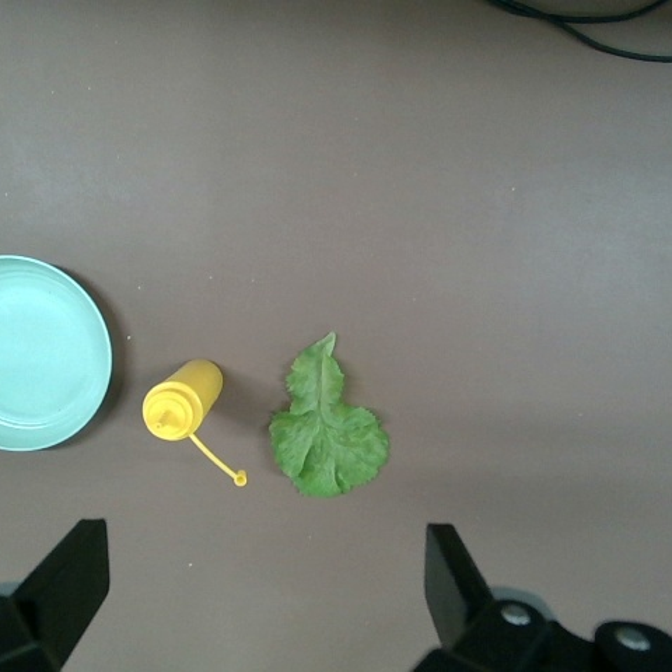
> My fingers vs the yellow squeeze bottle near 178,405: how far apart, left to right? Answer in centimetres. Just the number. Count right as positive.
-8.6
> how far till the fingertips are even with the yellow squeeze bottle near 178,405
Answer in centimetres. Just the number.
25.2
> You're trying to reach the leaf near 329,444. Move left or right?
right
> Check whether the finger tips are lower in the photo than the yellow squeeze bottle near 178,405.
yes
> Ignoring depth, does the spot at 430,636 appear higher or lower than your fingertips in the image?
lower
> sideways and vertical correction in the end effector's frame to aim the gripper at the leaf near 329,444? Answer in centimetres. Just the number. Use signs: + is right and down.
3.7, 9.6
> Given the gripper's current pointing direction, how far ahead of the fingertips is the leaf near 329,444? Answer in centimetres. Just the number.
38.8
